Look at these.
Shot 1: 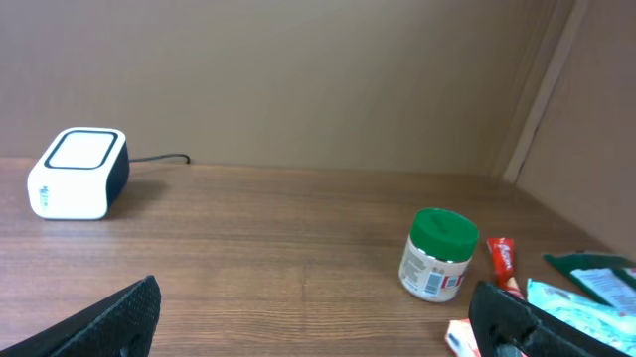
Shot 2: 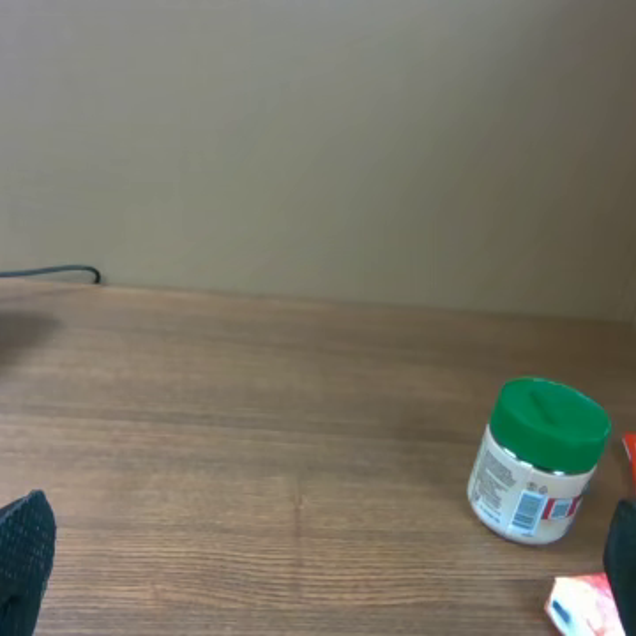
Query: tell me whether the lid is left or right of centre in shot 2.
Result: right
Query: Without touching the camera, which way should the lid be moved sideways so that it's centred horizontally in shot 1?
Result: left
